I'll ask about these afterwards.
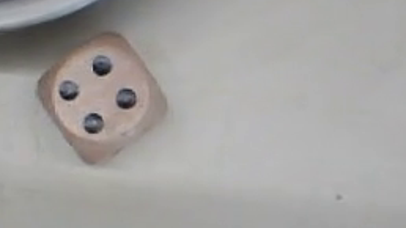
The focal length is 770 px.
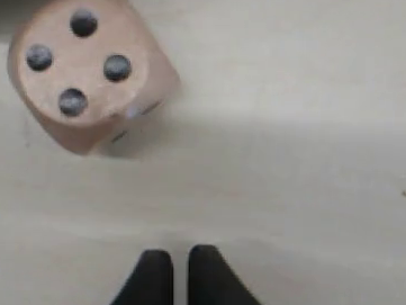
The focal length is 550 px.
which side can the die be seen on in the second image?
Left
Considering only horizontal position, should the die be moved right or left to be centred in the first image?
Right
